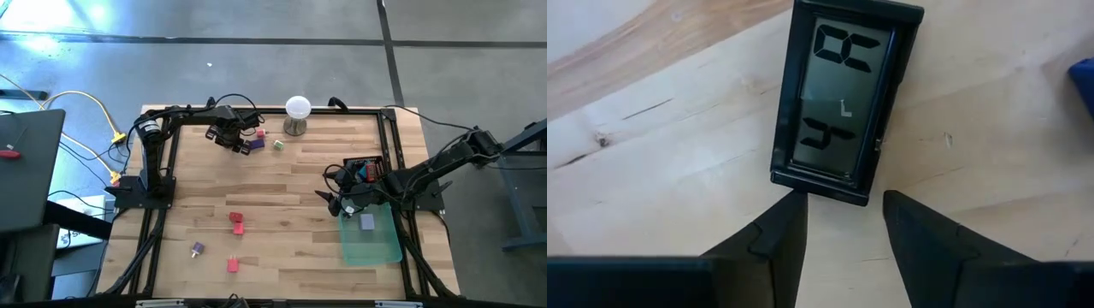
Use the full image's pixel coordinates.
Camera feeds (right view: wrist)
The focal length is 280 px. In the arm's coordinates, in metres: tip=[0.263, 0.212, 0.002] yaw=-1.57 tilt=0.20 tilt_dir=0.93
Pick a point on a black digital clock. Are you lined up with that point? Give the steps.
Black digital clock: pixel (842, 95)
Where the gripper would land: (847, 204)
Offset right in the picture ~ 0.000 m
Offset up in the picture ~ 0.042 m
Picture right, in the arm's axes = (cos(yaw), sin(yaw)) = (cos(-1.57), sin(-1.57)) = (0.001, -1.000)
Picture up, in the arm's axes = (-sin(yaw), cos(yaw)) = (1.000, 0.001)
Move = offset right * picture right + offset up * picture up = 0.000 * (0.001, -1.000) + 0.042 * (1.000, 0.001) = (0.042, 0.000) m
Goal = tip + move = (0.263, 0.212) + (0.042, 0.000) = (0.305, 0.212) m
Distance to move = sqrt(0.042**2 + 0.000**2) = 0.042 m
Lined up (within 0.02 m)? 0.042 >= 0.02, so no
